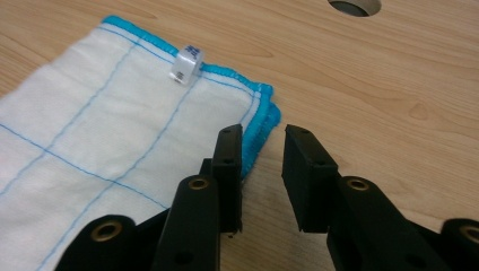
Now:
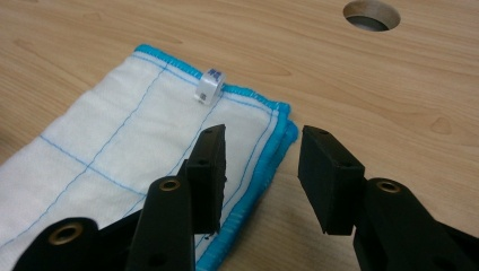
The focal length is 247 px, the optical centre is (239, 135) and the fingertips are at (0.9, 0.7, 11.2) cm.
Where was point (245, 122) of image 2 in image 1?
[226, 103]
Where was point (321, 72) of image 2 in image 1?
[304, 55]
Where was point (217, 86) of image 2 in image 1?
[195, 65]
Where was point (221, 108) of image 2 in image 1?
[200, 89]
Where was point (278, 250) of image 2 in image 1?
[260, 237]
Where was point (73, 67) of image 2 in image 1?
[28, 38]
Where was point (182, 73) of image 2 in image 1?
[156, 50]
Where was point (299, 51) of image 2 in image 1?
[282, 32]
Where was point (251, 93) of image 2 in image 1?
[232, 73]
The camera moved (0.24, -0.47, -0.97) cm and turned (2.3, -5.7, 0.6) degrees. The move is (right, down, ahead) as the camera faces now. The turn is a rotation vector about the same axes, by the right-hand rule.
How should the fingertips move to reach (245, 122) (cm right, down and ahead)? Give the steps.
In image 1: (226, 103)
Lens distortion: small
Corrected for the turn = (226, 103) rotated by (-2.3, 5.7, -0.6) degrees = (250, 113)
Parallax in y = 113 − 122 = -9 px, too small to triangulate
Estimated depth ≈ 16.2 cm
Right of the camera = (x − centre x) × depth ÷ focal length = (245 − 239) × 16.2 ÷ 247 = 0.4 cm
Down from the camera = (y − centre y) × depth ÷ focal length = (122 − 135) × 16.2 ÷ 247 = -0.9 cm
From the fingertips = (right, down, depth) − fingertips = (0.4, -0.9, 16.2) − (0.9, 0.7, 11.2) = (-0.5, -1.6, 5.0) cm
Between the fingers? no
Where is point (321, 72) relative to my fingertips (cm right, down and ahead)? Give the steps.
In image 1: (304, 55)
Lens distortion: small
Corrected for the turn = (304, 55) rotated by (-2.3, 5.7, -0.6) degrees = (329, 63)
Parallax in y = 63 − 72 = -9 px, too small to triangulate
Estimated depth ≈ 18.9 cm
Right of the camera = (x − centre x) × depth ÷ focal length = (321 − 239) × 18.9 ÷ 247 = 6.3 cm
Down from the camera = (y − centre y) × depth ÷ focal length = (72 − 135) × 18.9 ÷ 247 = -4.8 cm
From the fingertips = (right, down, depth) − fingertips = (6.3, -4.8, 18.9) − (0.9, 0.7, 11.2) = (5.4, -5.5, 7.7) cm
Between the fingers? no
